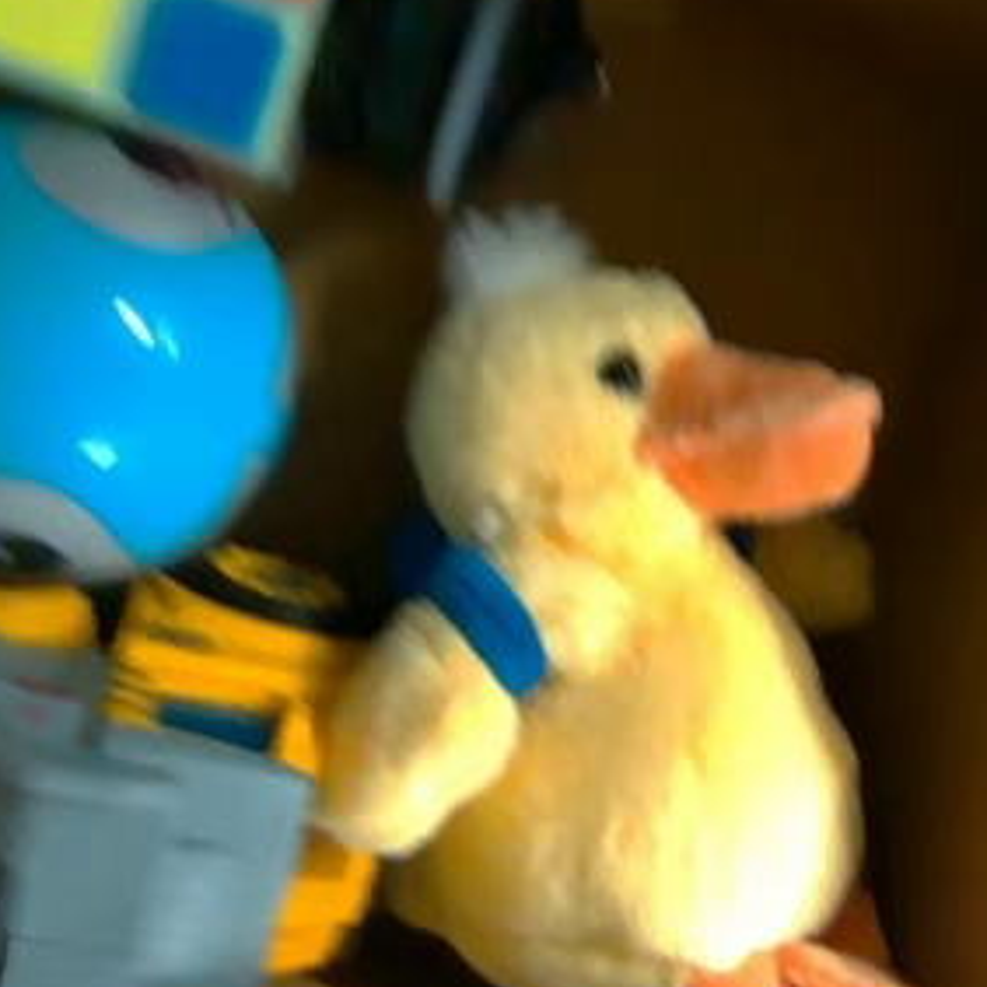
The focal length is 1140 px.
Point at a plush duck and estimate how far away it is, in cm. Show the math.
Pixel: (589, 750)
Endpoints: (325, 728), (810, 655)
Span in pixels = sqrt((810 - 325)^2 + (728 - 655)^2) = 490 px
Real span: about 7.2 cm
Depth = focal length * real span / span in pixels = 1140 * 7.2 / 490 = 16.8 cm
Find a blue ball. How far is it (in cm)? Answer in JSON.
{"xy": [43, 355], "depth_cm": 12.8}
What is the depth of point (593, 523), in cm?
16.0
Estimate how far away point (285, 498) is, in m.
0.196
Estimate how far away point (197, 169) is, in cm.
14.4
